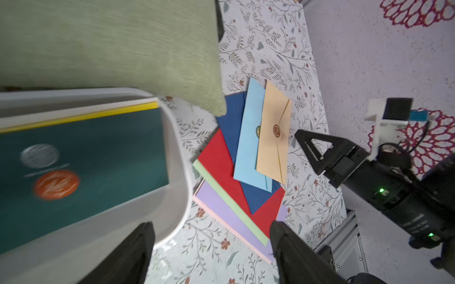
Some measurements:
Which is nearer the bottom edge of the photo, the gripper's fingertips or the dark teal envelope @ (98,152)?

The gripper's fingertips.

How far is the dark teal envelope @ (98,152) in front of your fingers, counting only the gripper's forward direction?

About 7.2 centimeters.

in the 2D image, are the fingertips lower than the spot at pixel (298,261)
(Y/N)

N.

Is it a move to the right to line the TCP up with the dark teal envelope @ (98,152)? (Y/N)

N

